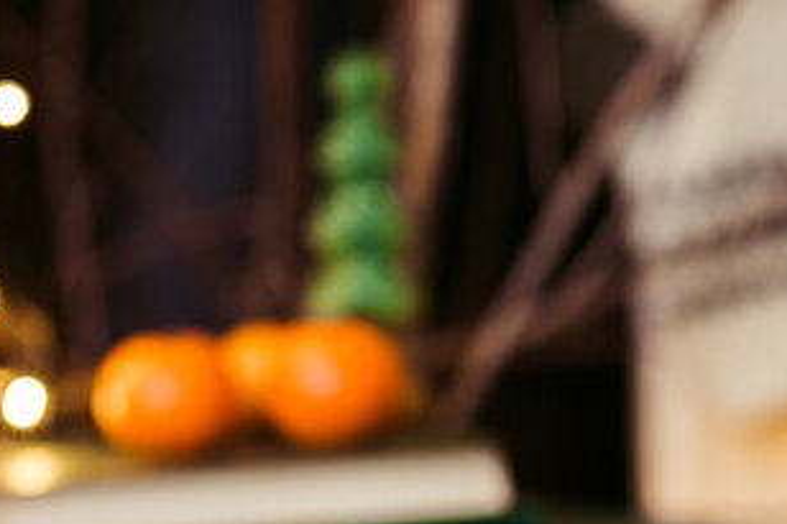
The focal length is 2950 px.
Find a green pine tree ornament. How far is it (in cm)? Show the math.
Position in the image: (359, 200)
Endpoints: (356, 49), (361, 315)
Apparent size = √((361 - 356)² + (315 - 49)²) = 266 px
Physical size ≈ 10.7 cm
Distance = focal length · physical size / apparent size = 2950 · 10.7 / 266 = 118.7 cm
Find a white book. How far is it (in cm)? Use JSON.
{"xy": [192, 497], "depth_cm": 102.8}
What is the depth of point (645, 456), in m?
1.378
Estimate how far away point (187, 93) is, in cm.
128.5
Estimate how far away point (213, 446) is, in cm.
107.3
